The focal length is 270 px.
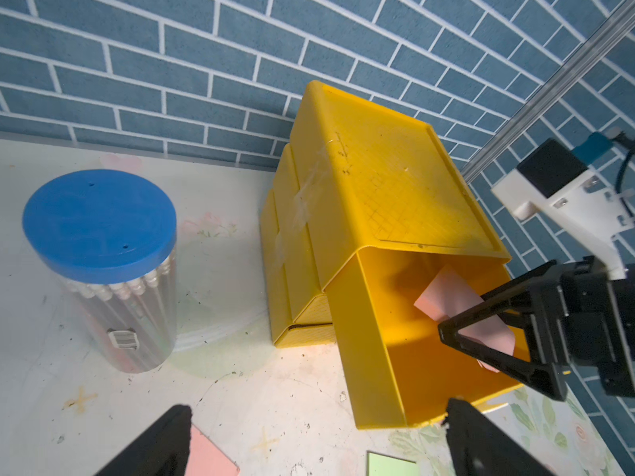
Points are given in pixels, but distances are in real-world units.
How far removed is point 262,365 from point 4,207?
34.8 centimetres

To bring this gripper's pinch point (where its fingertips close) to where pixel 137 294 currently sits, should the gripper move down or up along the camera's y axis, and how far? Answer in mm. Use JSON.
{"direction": "up", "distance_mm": 23}

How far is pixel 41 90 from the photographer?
363 millimetres

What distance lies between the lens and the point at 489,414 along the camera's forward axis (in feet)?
1.426

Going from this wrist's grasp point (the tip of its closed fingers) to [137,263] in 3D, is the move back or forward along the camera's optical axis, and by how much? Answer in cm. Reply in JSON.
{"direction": "forward", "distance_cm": 5.2}

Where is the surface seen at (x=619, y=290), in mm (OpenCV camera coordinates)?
(168, 27, 146)

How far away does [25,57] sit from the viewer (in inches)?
13.11

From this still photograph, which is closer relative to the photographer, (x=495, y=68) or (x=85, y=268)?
(x=85, y=268)

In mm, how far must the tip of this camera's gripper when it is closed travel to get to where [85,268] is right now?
128

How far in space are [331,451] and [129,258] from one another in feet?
1.003

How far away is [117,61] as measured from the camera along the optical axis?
36.3cm

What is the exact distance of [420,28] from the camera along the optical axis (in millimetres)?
448

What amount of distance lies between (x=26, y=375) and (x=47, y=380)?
0.017 metres

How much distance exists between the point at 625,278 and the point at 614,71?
66.8 cm

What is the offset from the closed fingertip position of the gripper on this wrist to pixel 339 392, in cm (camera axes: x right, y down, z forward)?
(2.8, 13.9, 25.6)

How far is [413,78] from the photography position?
515 millimetres

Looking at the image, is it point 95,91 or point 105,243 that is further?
point 95,91

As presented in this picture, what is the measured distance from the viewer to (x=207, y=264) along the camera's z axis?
377 millimetres

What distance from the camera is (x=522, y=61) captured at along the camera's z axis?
0.562 meters

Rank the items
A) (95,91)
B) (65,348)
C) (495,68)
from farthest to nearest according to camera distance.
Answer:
1. (495,68)
2. (95,91)
3. (65,348)

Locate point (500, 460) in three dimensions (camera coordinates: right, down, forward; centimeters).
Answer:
(4.5, 5.2, 6.2)

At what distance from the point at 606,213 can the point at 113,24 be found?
497 millimetres

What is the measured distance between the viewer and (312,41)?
415 mm

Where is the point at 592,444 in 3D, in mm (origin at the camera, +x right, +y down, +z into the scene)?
(547, 382, 502)

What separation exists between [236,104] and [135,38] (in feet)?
0.471

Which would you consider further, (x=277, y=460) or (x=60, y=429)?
(x=277, y=460)

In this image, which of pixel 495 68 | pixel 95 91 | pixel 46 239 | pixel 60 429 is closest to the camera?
pixel 46 239
